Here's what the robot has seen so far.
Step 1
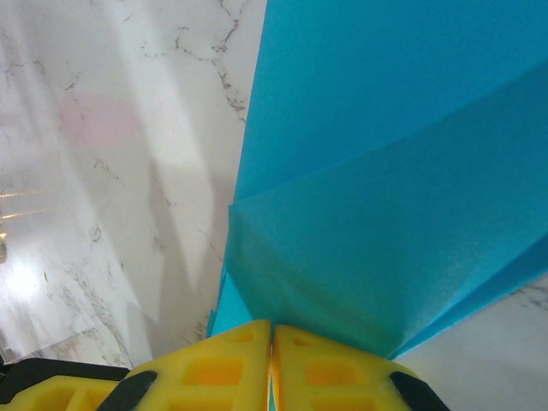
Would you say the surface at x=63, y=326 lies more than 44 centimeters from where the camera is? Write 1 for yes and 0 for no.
0

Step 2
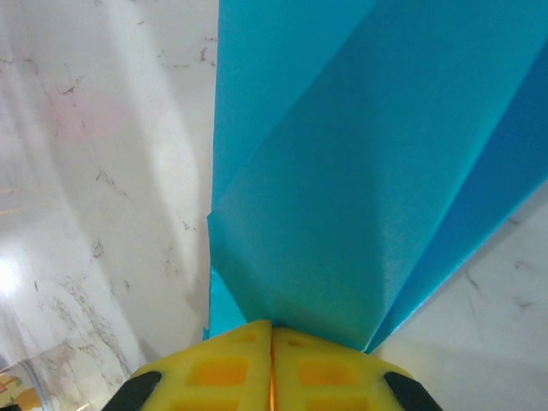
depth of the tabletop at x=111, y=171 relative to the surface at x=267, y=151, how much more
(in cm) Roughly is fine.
That's about 5 centimeters.

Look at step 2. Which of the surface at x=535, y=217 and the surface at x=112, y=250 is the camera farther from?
It would be the surface at x=112, y=250.

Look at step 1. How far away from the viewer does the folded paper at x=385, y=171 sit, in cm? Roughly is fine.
Close to 6 centimeters.

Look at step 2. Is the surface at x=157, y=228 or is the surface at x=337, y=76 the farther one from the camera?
The surface at x=157, y=228 is more distant.

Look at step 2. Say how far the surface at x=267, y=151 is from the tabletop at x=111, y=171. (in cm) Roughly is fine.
I get 8 centimeters.

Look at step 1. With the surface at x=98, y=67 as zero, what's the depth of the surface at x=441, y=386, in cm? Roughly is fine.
Something like -7 centimeters.

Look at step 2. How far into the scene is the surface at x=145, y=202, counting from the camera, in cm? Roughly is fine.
Roughly 12 centimeters from the viewpoint.

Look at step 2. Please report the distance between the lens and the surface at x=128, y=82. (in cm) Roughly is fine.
About 11 centimeters.

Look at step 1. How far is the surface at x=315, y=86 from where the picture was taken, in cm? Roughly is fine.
Depth: 7 centimeters.

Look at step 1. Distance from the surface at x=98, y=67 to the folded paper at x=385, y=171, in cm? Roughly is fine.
Estimated: 13 centimeters.

